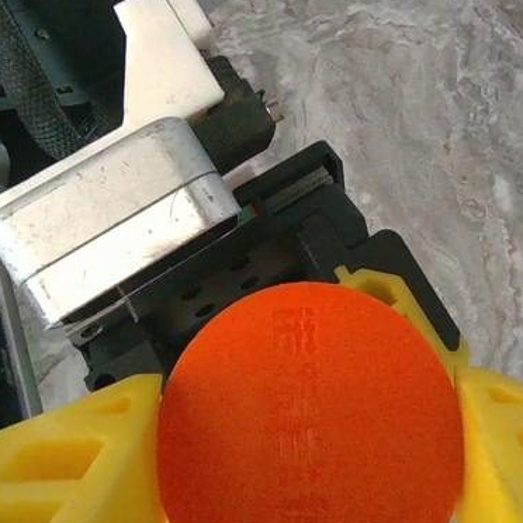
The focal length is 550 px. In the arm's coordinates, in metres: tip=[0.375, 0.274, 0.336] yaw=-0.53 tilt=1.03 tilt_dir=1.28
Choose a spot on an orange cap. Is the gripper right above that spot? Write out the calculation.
Orange cap: at (310, 418)
Where the gripper would land: (307, 402)
Gap right in the picture ≈ 0.004 m
Gap up in the picture ≈ -0.005 m
Picture right, in the arm's axes = (cos(yaw), sin(yaw)) = (cos(-0.53), sin(-0.53)) = (0.863, -0.506)
Picture up, in the arm's axes = (-sin(yaw), cos(yaw)) = (0.506, 0.863)
Move = gap right * picture right + gap up * picture up = 0.004 * (0.863, -0.506) + (-0.005) * (0.506, 0.863) = (0.001, -0.006) m
Target = tip + move = (0.375, 0.274) + (0.001, -0.006) = (0.376, 0.268) m
Distance to move = sqrt(0.001^2 + (-0.006)^2) = 0.006 m
Lined up (within 0.02 m)? 0.006 < 0.02, so yes
